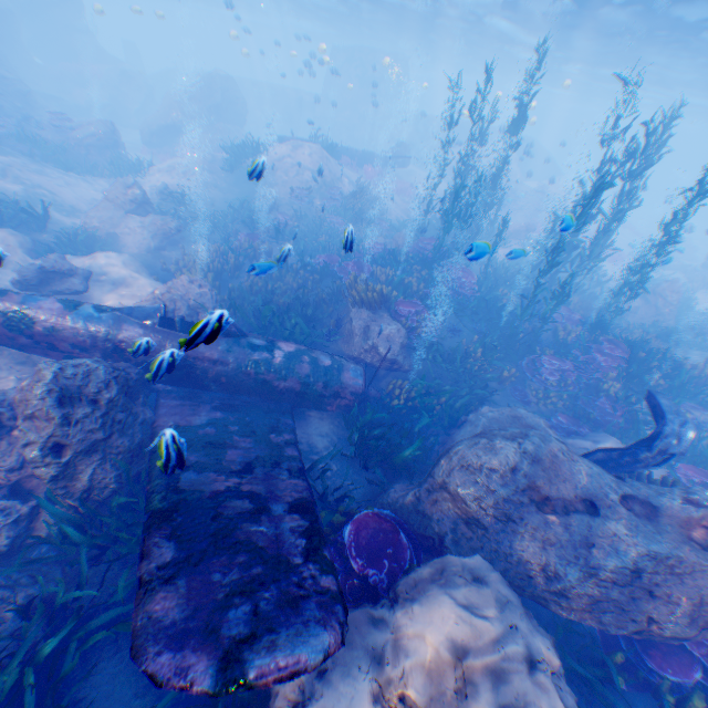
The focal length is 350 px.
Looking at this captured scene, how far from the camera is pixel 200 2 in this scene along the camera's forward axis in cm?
4703

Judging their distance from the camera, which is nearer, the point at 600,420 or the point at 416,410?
the point at 416,410

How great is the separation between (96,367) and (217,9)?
6670 cm

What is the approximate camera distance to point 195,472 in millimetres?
5301

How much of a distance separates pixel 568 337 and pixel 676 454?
7.02 m

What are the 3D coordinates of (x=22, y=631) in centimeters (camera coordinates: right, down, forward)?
(-414, 346, 442)

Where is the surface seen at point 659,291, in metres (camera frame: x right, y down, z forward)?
(15.50, -3.17, 17.94)

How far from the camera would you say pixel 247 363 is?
25.7 ft

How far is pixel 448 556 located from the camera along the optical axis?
4699 mm

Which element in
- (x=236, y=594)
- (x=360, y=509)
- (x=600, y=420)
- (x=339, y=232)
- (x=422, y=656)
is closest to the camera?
(x=236, y=594)

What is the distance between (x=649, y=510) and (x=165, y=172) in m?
23.4

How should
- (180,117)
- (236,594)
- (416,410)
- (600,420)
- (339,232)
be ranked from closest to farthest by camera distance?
(236,594), (416,410), (600,420), (339,232), (180,117)

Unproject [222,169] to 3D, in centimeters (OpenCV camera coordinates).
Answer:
(-705, -991, 1905)

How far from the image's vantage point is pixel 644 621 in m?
5.29

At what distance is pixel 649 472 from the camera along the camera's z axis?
809 cm

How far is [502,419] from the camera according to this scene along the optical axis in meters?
8.95

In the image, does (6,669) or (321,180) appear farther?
(321,180)

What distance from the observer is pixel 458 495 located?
6035mm

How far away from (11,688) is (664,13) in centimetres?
3230

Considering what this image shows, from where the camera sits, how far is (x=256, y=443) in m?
6.55

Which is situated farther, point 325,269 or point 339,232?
point 339,232

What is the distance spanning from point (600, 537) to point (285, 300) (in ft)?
32.3

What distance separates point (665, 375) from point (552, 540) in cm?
949
